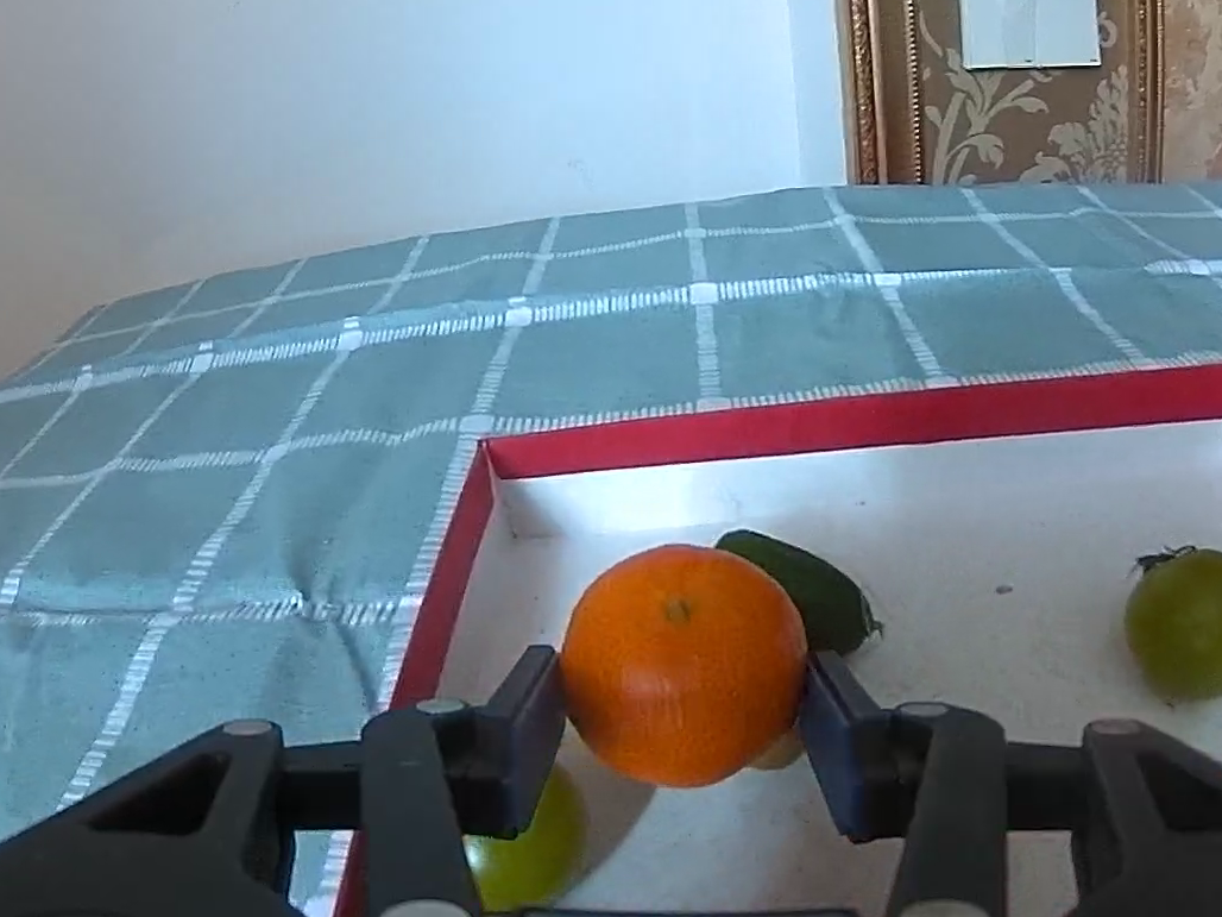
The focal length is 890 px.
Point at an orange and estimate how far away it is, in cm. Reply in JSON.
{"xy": [686, 648], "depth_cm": 12.9}
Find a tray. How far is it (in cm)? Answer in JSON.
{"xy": [990, 514], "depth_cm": 24.9}
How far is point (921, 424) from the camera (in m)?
0.253
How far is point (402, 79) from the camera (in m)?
0.704
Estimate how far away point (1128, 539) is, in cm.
23.2
